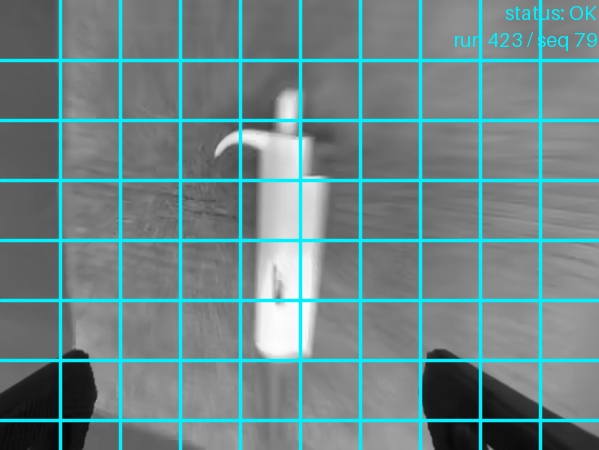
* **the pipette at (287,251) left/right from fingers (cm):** 1.3 to the right
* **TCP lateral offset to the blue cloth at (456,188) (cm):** 9.6 to the right
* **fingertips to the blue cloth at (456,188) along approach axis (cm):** 12.5
